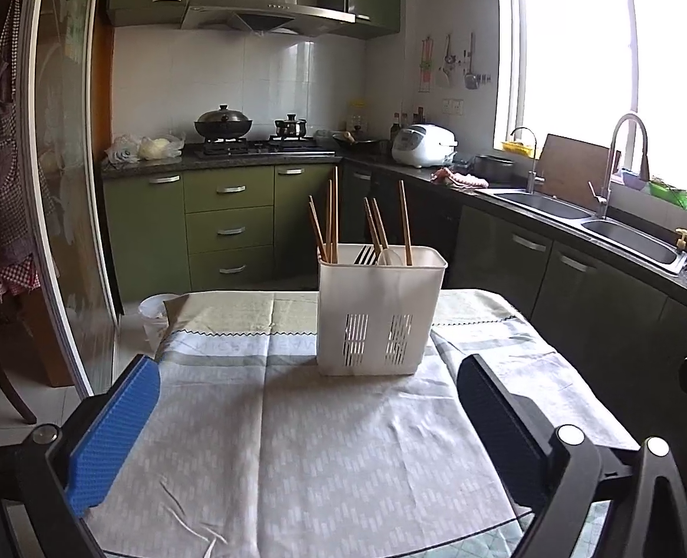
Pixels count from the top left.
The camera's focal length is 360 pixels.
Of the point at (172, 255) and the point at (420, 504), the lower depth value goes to the point at (420, 504).
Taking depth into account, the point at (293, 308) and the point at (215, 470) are 0.34 m apart.
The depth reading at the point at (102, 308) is 1.28 m.
